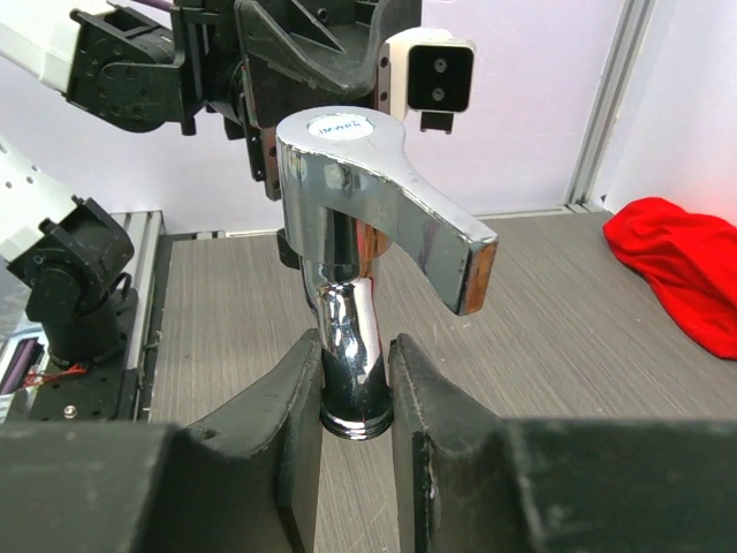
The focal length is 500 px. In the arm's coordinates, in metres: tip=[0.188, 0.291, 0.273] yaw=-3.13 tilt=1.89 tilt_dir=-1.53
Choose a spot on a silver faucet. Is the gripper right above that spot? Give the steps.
Silver faucet: pixel (359, 201)
Where the gripper would land: (355, 343)
Error right in the picture ≈ -0.002 m
Error up in the picture ≈ -0.024 m, after correcting for the viewing angle (in raw pixels, the point is above the landing spot)
Picture right, in the arm's axes = (cos(yaw), sin(yaw)) = (cos(-3.13), sin(-3.13)) = (-1.000, -0.012)
Picture up, in the arm's axes = (-sin(yaw), cos(yaw)) = (0.012, -1.000)
Move = error right × picture right + error up × picture up = -0.002 × (-1.000, -0.012) + (-0.024) × (0.012, -1.000) = (0.002, 0.024) m
Goal = tip + move = (0.188, 0.291) + (0.002, 0.024) = (0.190, 0.315) m
Length of the move = √(0.002² + 0.024²) = 0.024 m
Lined up (within 0.02 m)? 0.024 ≥ 0.02, so no
